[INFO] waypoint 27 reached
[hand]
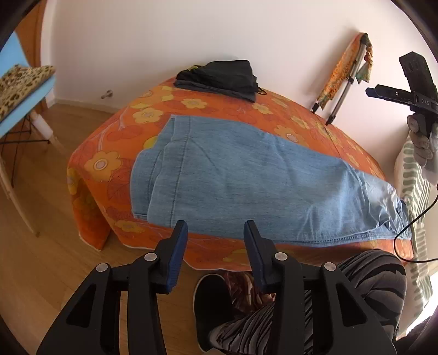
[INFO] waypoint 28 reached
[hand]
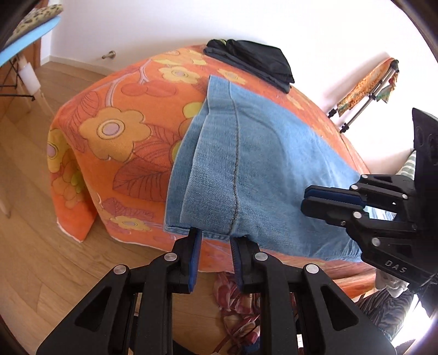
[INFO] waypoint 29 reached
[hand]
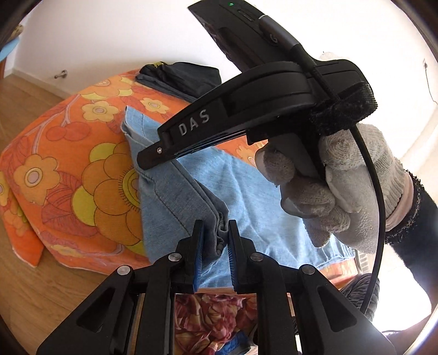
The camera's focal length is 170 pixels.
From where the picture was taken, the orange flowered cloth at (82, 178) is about 13.4 cm away.
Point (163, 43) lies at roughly 46.6 cm from the camera.
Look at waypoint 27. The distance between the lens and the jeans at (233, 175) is 23.1 cm.
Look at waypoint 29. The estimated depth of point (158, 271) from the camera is 6.7 cm.
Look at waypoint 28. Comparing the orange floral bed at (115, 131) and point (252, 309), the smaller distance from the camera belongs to the orange floral bed at (115, 131).
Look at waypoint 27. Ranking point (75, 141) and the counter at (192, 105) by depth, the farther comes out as point (75, 141).
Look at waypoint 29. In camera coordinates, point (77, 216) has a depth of 10.9 cm.
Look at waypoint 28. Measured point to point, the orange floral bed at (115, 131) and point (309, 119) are 42.2 cm apart.
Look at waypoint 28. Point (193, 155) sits 10.8 cm from the camera.
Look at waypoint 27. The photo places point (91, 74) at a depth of 65.7 cm.
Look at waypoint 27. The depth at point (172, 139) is 24.2 cm.
